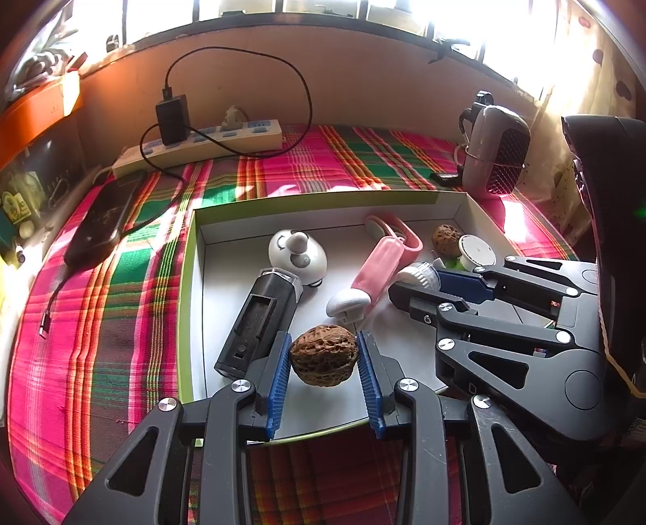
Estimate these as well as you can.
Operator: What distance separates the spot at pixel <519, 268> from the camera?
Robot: approx. 12.1 cm
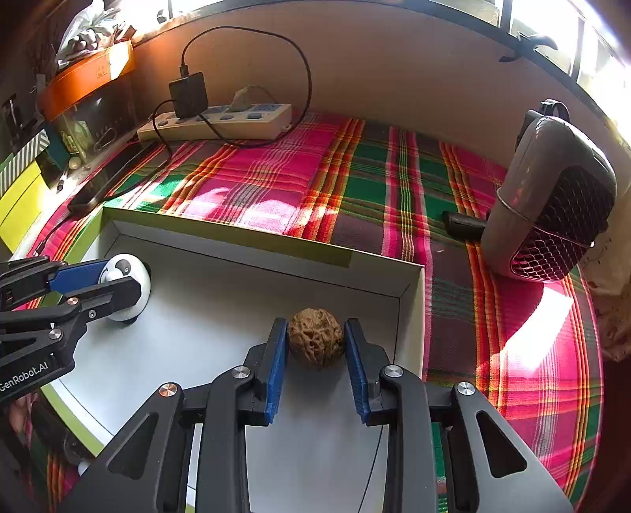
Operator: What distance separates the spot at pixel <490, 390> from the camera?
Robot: approx. 10.6 cm
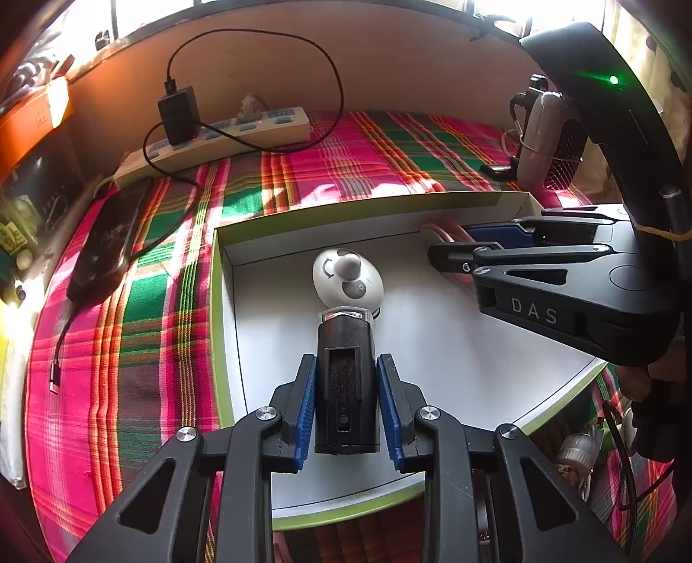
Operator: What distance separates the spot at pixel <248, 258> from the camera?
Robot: approx. 15.8 cm
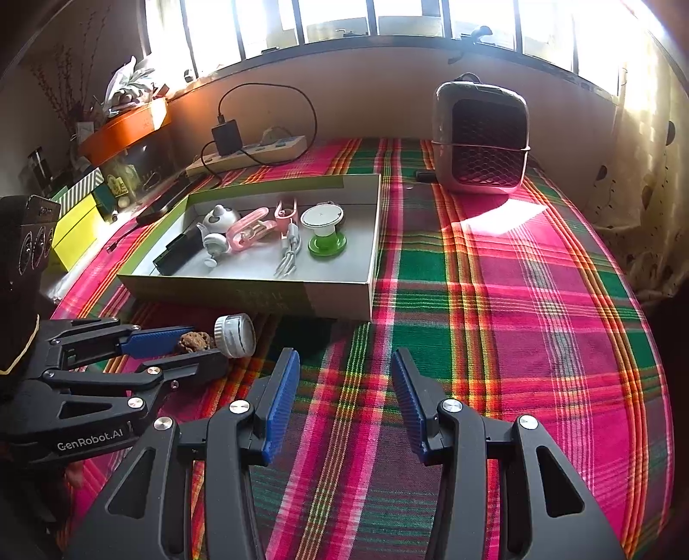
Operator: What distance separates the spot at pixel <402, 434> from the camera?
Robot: approx. 11.8 cm
